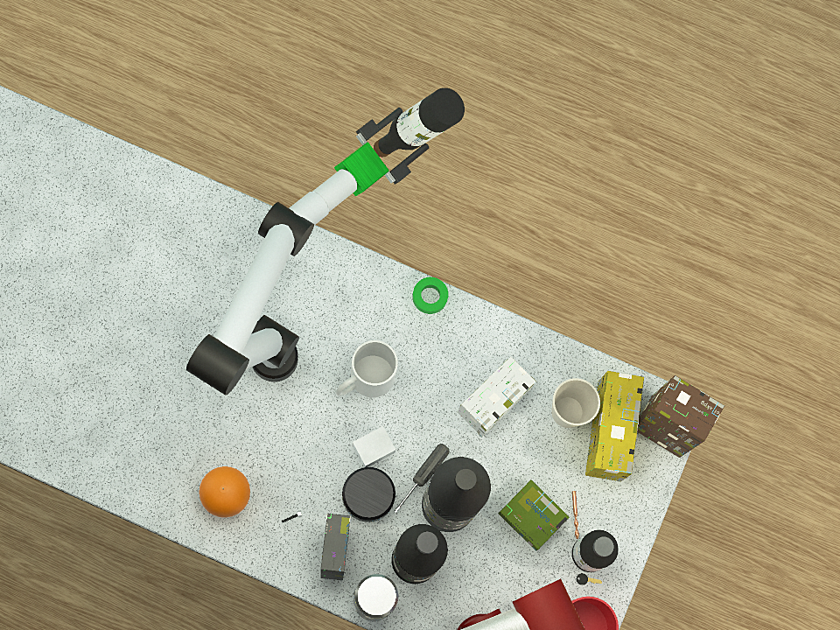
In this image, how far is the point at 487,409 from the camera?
2495 mm

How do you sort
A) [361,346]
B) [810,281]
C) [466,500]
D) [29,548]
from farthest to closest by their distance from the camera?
[810,281] → [29,548] → [361,346] → [466,500]

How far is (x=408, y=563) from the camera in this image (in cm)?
230.2

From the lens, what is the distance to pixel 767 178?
11.326 feet

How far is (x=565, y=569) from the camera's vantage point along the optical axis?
8.256 ft

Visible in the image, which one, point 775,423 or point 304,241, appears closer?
point 304,241

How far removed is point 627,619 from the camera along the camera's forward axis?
3.21m

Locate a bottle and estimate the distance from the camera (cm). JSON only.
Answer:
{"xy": [419, 554], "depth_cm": 225.5}

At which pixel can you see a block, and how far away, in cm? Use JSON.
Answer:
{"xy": [374, 447], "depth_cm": 251.1}

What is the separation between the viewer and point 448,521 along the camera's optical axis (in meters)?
2.37

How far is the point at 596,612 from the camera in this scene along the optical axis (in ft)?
8.20

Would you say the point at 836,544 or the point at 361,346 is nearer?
the point at 361,346

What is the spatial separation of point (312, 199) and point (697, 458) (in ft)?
4.18

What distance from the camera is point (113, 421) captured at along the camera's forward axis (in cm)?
252.8

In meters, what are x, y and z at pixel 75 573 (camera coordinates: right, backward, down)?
(-0.696, -3.161, 0.522)

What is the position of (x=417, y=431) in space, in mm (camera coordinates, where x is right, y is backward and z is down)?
(-4, -2554, 191)

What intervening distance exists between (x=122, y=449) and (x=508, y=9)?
4.930 feet

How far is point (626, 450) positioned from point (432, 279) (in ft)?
1.40

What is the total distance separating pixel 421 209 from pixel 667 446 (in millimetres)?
1027
